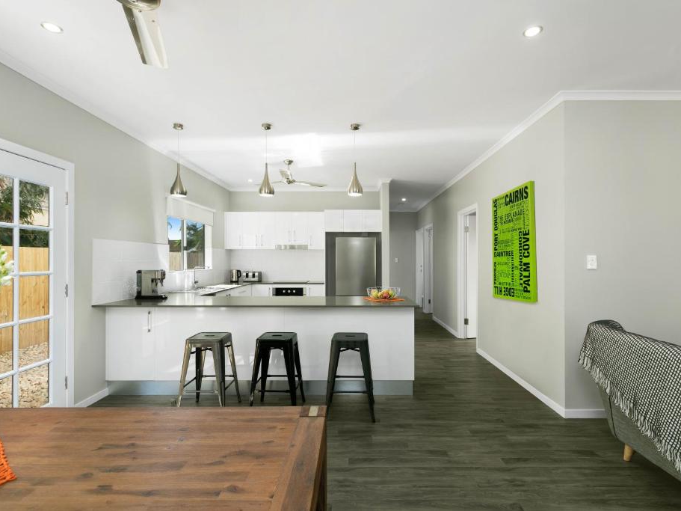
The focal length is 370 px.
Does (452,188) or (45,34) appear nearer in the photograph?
(45,34)

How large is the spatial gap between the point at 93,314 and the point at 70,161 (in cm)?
130

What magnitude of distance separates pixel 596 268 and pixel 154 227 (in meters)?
4.43

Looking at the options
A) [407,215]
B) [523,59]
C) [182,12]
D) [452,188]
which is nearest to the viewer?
[182,12]

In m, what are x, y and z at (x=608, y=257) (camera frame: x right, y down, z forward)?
(2.14, 0.02, 2.86)

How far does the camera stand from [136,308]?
3.51m

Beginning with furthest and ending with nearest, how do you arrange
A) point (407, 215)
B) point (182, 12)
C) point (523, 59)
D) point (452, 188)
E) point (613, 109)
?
point (407, 215)
point (452, 188)
point (613, 109)
point (523, 59)
point (182, 12)

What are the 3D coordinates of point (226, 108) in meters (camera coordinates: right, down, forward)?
(-1.00, -1.30, 3.33)

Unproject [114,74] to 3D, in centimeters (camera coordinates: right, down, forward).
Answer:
(-162, -130, 275)

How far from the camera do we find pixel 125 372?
3.53m

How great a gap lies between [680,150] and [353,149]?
302 centimetres

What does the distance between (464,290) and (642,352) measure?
3.95m

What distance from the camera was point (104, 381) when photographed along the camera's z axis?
138 inches

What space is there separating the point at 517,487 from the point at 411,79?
2.71 metres

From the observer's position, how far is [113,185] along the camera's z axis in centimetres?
363

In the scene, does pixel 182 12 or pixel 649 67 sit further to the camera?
pixel 649 67

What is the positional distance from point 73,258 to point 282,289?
11.1 feet

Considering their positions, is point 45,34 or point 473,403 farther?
point 473,403

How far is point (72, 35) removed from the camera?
89.7 inches

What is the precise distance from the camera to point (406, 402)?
10.7 feet

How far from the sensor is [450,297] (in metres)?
6.27

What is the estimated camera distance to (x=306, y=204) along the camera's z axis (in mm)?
6646

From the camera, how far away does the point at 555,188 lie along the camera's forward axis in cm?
301
